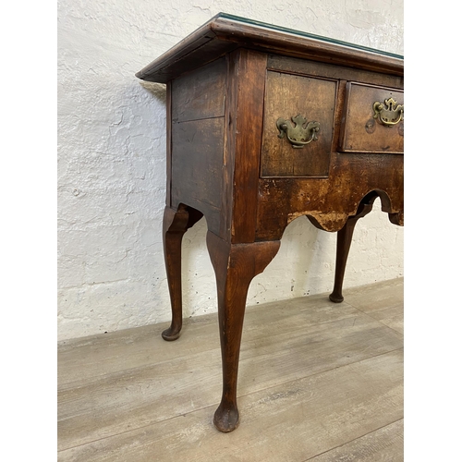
What does the front cabriole leg at 233,310 measure lengthwise? Answer in metres.
approx. 0.45 m
